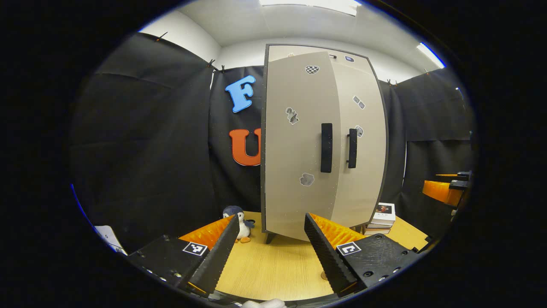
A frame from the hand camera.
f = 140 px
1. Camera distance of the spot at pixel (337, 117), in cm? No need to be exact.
34 centimetres or so.
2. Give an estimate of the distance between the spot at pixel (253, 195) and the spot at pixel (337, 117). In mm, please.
Estimated: 881 millimetres.
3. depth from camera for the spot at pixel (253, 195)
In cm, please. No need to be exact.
I'd say 101 centimetres.
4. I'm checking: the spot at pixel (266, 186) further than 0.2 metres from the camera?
yes
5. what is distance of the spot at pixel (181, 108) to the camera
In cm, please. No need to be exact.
About 69 centimetres from the camera.
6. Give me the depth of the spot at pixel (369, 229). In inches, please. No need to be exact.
It's 19 inches away.
